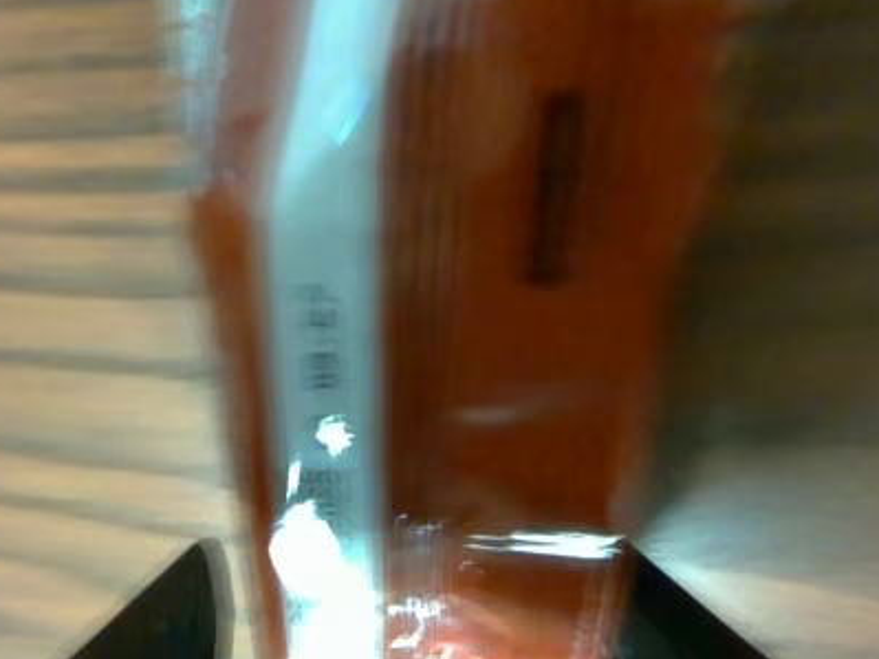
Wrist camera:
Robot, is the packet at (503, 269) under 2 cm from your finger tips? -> Nope.
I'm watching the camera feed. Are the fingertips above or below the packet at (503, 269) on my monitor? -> Below.
